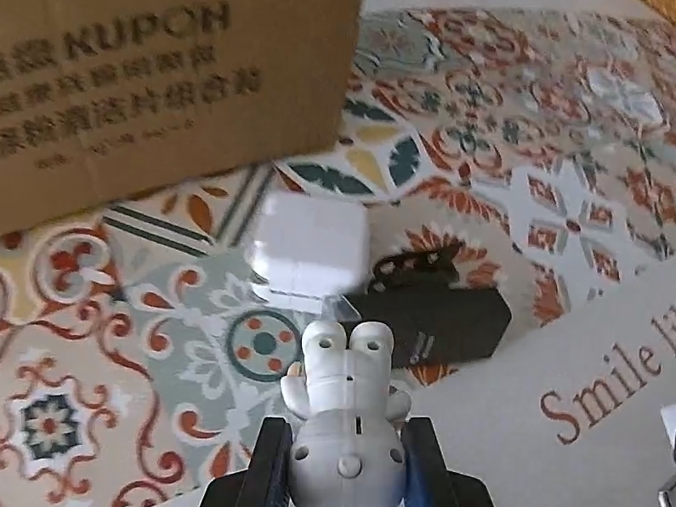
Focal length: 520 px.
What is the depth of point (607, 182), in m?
0.300
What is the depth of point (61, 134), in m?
0.183
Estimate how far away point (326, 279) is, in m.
0.192
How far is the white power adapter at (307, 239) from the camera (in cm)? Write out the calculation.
True size ≈ 4.6 cm
Edges: (296, 310), (314, 197)
Size in the image = √((314 - 296)² + (310 - 197)²) = 114 px
Depth = focal length × true size / size in the image = 520 × 4.6 / 114 = 21.0 cm
